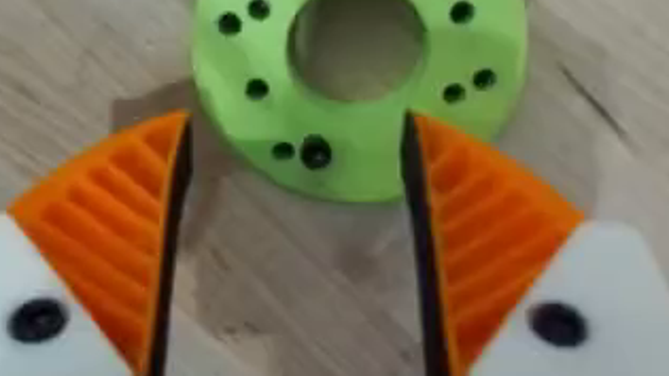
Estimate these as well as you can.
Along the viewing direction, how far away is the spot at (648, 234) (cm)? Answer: around 24.7 cm
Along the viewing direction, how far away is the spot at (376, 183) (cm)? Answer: around 22.3 cm
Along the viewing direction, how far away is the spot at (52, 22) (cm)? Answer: around 22.3 cm
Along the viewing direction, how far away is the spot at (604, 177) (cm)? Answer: around 24.1 cm
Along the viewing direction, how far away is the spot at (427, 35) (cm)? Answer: around 20.7 cm
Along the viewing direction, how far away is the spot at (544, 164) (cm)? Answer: around 24.0 cm
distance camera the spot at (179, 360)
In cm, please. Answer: around 25.9 cm
